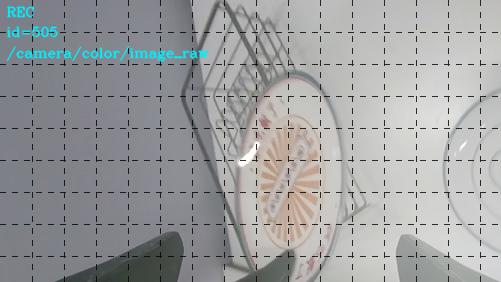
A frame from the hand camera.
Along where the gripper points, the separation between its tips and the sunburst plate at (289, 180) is 11.9 centimetres.
